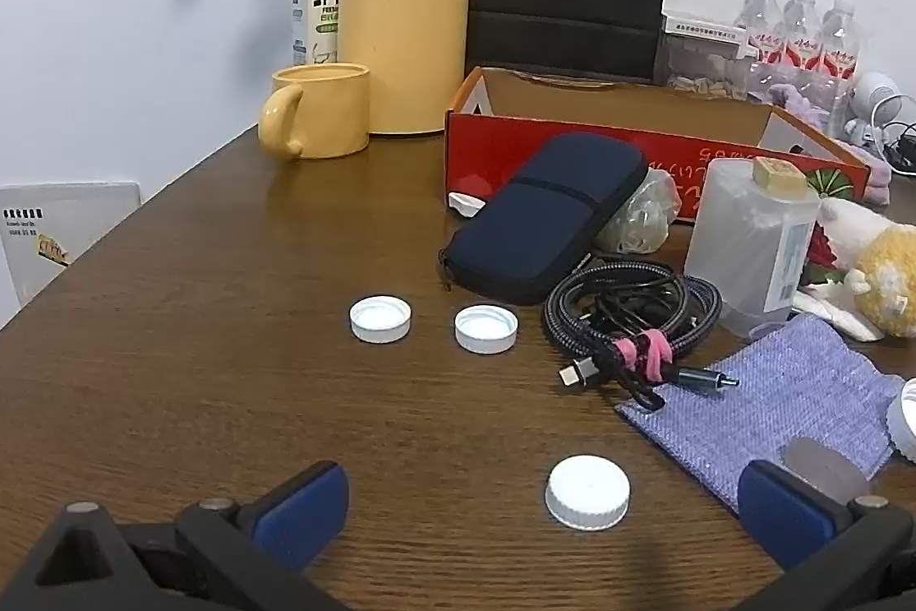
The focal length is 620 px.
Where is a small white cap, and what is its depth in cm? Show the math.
Location: (587, 492)
Edge pixels: (544, 493), (630, 493)
Size in pixels = 630 - 544 = 86 px
Actual size ≈ 3.0 cm
Distance = focal length * actual size / size in pixels = 620 * 3.0 / 86 = 21.6 cm
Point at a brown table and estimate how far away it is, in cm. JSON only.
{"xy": [179, 391], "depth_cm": 24.0}
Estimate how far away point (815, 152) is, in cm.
52.2
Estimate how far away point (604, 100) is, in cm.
61.8
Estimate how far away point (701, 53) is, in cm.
68.3
